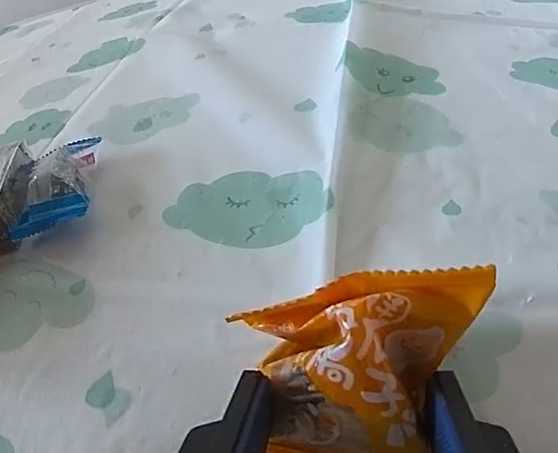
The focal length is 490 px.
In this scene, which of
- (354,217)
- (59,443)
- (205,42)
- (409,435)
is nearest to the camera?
(409,435)

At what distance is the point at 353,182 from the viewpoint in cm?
19.5

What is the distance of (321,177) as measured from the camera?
0.656ft

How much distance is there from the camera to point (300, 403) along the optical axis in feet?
0.35

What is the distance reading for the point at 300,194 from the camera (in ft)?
0.64

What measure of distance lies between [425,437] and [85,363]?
4.56 inches

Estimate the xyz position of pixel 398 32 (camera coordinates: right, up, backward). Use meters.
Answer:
(0.074, 0.128, -0.293)

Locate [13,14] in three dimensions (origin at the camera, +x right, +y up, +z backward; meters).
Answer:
(-0.857, 0.667, -1.274)

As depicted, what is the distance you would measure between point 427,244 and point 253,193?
7.5 centimetres

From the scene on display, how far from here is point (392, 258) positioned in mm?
164

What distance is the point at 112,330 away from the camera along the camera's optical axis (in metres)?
0.16

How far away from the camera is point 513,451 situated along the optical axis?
0.07 metres

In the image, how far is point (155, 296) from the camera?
0.563 ft

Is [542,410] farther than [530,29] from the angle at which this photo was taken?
No

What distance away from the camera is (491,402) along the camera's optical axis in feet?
0.39

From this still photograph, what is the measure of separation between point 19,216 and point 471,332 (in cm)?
19.3

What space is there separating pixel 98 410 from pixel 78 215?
3.54 inches

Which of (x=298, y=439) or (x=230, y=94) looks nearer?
(x=298, y=439)

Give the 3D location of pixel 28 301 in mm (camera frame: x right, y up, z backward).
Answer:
(-105, -29, -183)

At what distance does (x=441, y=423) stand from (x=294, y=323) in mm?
44

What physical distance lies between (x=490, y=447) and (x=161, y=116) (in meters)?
0.24

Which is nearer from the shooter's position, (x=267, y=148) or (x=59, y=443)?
(x=59, y=443)

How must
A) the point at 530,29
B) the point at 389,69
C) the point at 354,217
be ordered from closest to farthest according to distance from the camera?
the point at 354,217
the point at 389,69
the point at 530,29
